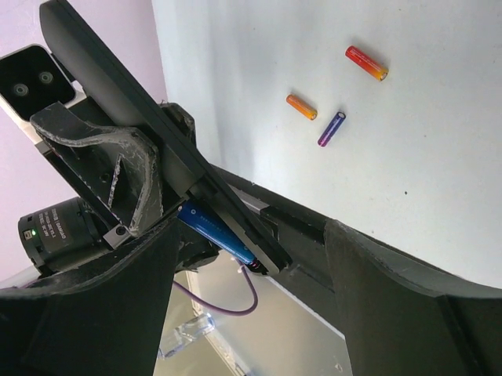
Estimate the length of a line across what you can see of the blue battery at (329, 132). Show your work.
Physical size ≈ 4.2 cm
Edges: (320, 145), (343, 113)
Apparent size = √((343 − 320)² + (145 − 113)²) = 39 px
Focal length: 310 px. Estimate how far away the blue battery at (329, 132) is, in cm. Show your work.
Distance = focal length × physical size ÷ apparent size = 310 × 4.2 ÷ 39 = 33.4 cm
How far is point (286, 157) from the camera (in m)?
0.402
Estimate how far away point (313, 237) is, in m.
0.404
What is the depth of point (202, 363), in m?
0.995
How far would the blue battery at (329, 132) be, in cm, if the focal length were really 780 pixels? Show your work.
Distance = focal length × physical size ÷ apparent size = 780 × 4.2 ÷ 39 = 84.0 cm
